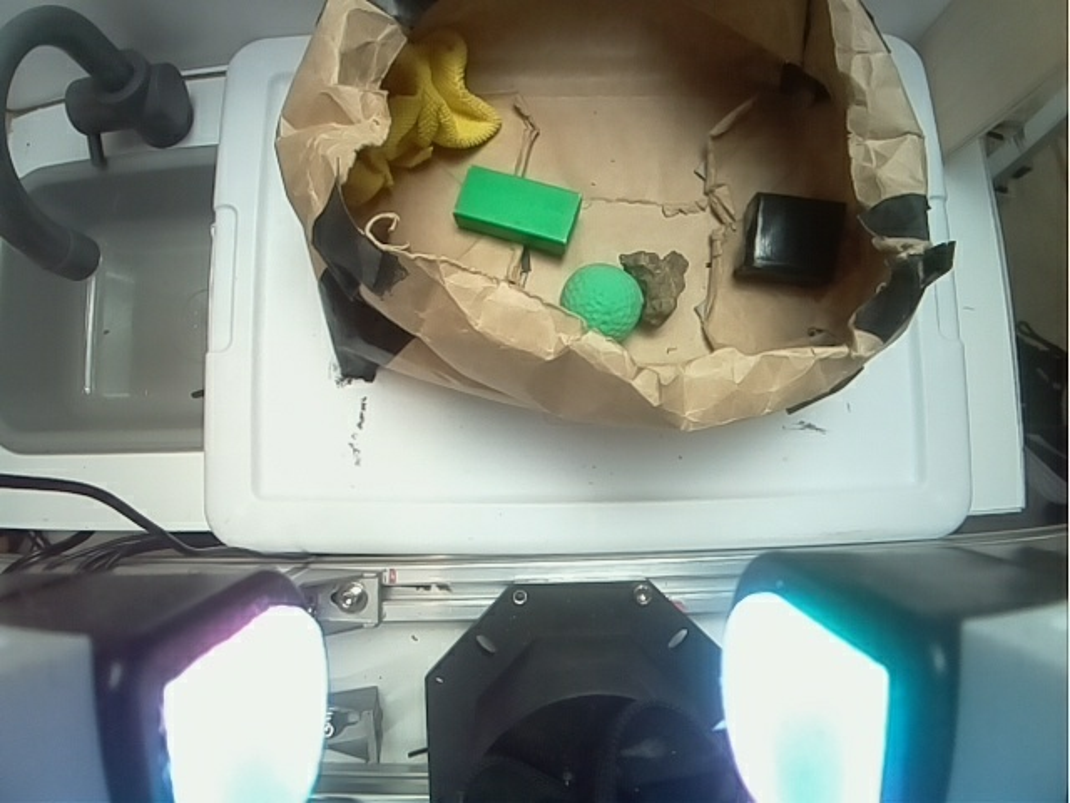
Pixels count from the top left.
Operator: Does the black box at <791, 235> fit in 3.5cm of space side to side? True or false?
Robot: false
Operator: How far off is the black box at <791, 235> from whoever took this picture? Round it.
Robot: 27cm
